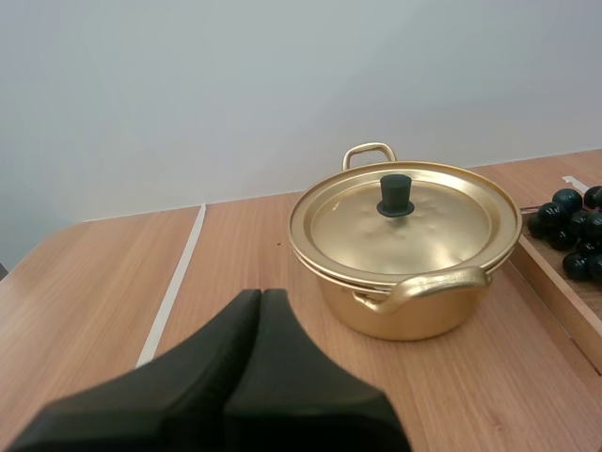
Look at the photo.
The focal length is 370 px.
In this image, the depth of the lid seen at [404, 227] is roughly 0.260 m.
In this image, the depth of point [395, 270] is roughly 0.232 m.
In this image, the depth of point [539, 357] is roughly 0.241 m.
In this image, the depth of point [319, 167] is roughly 0.484 m.
